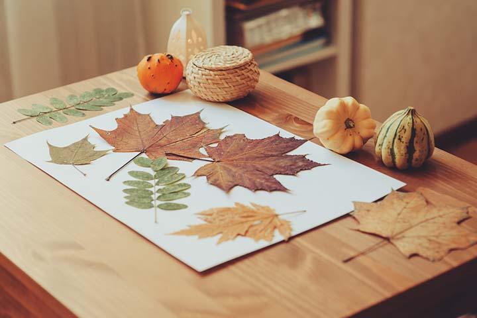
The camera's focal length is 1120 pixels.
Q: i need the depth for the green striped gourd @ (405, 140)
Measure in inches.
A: about 58.5 inches
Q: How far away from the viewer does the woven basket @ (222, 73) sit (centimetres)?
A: about 165.4 centimetres
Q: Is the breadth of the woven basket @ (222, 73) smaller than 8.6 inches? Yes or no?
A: yes
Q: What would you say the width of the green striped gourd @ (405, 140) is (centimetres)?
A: about 7.6 centimetres
